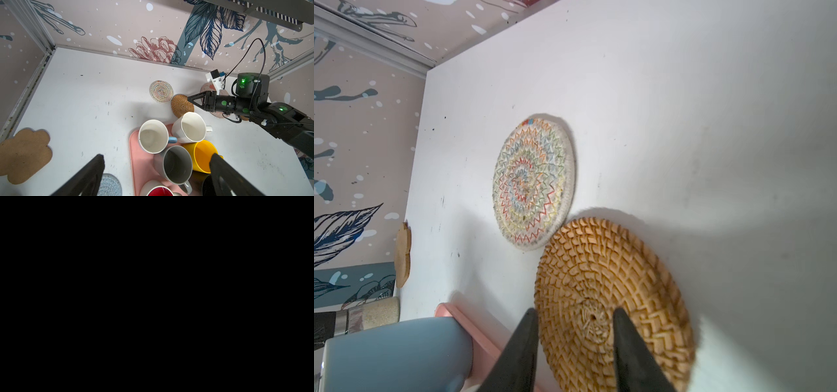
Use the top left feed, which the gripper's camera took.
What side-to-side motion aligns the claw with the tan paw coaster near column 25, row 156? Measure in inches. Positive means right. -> -13.6
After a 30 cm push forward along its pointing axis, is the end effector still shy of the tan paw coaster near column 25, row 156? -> no
